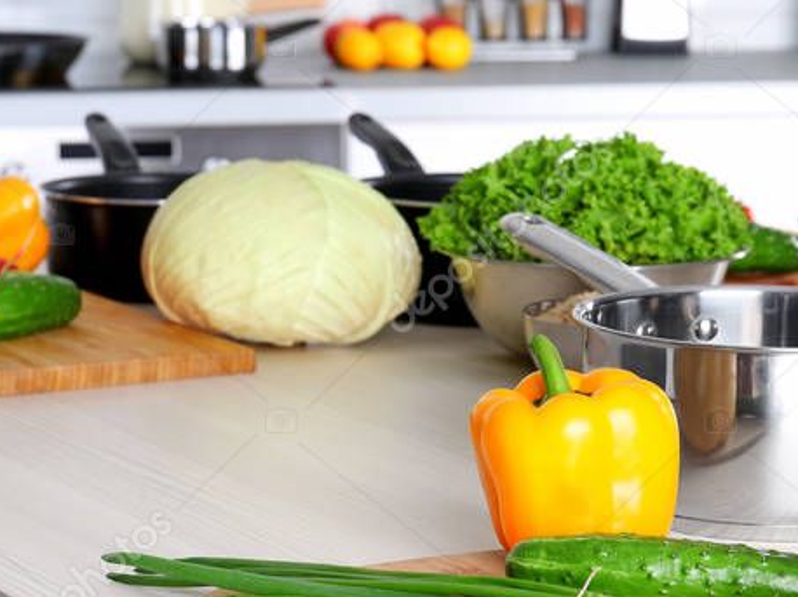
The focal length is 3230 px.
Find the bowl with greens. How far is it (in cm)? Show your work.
Location: (588, 207)
Opposite edges: (427, 239), (737, 204)
Size in the image = sqrt((737 - 427)**2 + (239 - 204)**2) = 312 px
Physical size ~ 20.6 cm
Distance from the camera = focal length * physical size / size in the image = 3230 * 20.6 / 312 = 213.3 cm
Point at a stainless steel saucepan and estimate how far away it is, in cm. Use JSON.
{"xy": [770, 392], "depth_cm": 166.6}
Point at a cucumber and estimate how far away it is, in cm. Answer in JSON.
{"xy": [685, 575], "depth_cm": 152.2}
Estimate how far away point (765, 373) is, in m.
1.666
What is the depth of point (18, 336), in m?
2.162
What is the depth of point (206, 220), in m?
2.158
